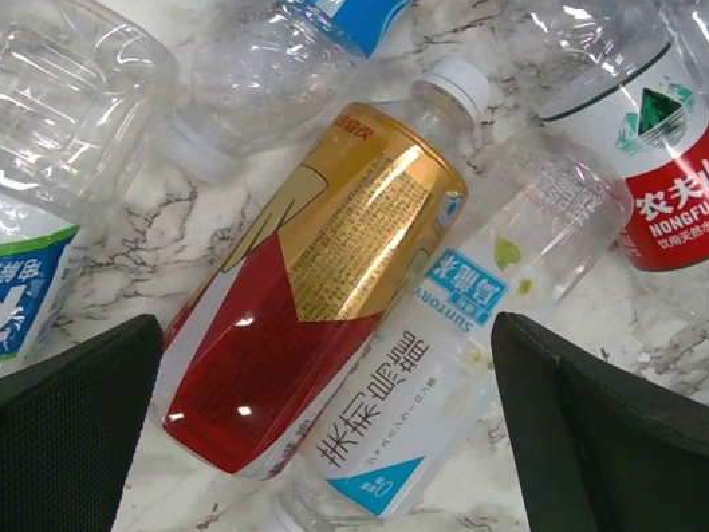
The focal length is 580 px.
### If a horizontal line swept up the image from its bottom edge, which would it touch first, the white-label bottle @ (424, 366) or the gold-and-red bottle @ (315, 286)?
the white-label bottle

### If the wrist camera were aimed at the white-label bottle @ (424, 366), which way should it pan to aim at the gold-and-red bottle @ (315, 286), right or left?
left

### A guess about which side of the gold-and-red bottle @ (315, 286) the white-label bottle @ (424, 366) is on turned out correct. Which side was guessed, right or left?
right

